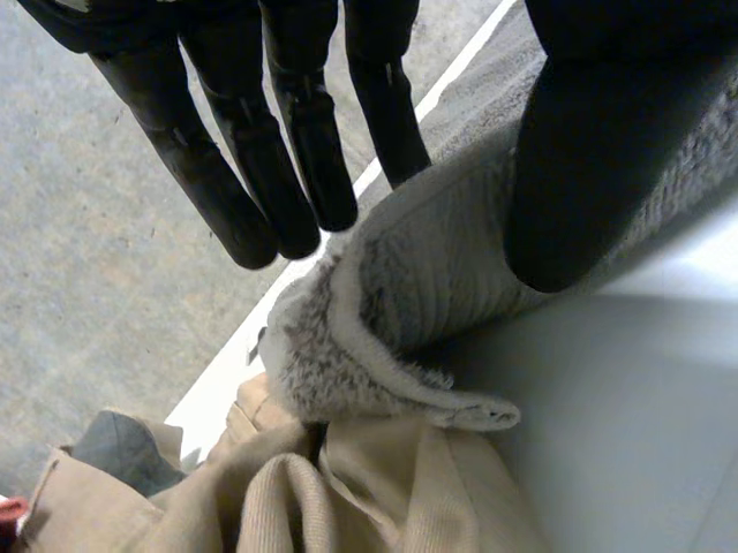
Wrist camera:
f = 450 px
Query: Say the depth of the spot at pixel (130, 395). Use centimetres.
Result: 53.9 cm.
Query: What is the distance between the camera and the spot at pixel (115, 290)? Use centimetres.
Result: 52.8 cm.
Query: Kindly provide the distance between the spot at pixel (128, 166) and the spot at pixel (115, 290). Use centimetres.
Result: 14.7 cm.
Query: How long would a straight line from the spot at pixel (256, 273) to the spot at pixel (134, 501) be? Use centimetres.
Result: 42.3 cm.
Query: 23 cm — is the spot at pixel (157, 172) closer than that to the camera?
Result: No.
